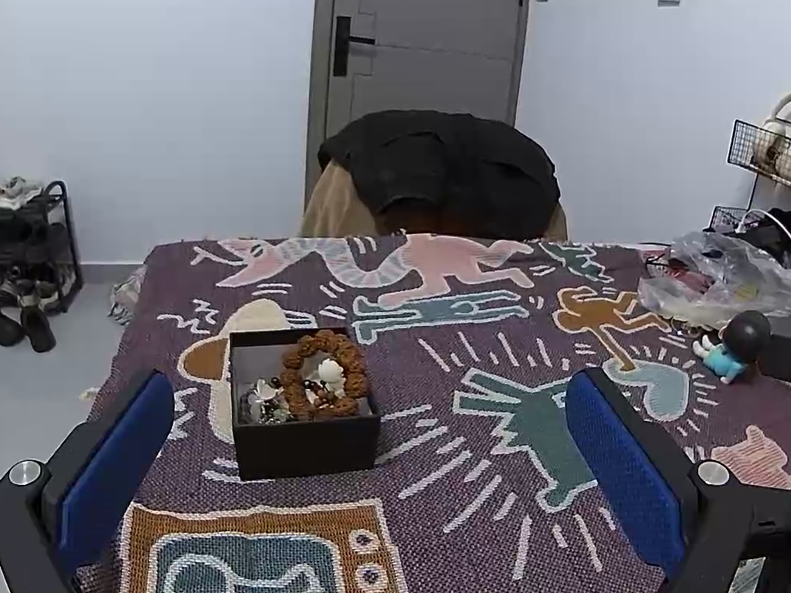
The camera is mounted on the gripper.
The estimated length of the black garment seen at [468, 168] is 495mm.
